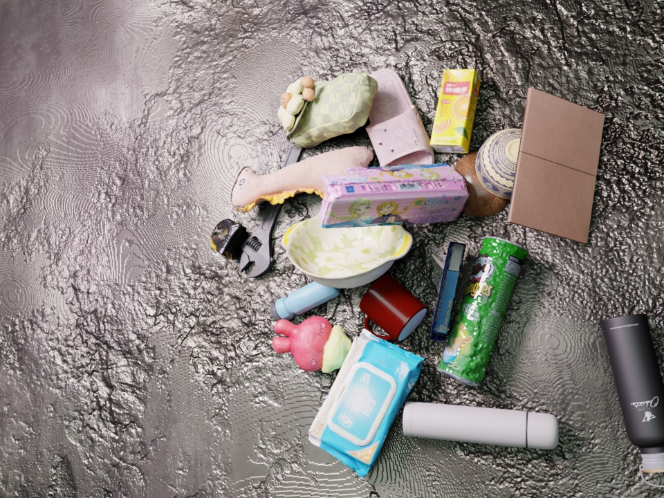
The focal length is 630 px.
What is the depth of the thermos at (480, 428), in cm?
94.5
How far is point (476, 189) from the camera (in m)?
1.018
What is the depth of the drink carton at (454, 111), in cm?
105.7
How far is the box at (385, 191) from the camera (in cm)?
99.8
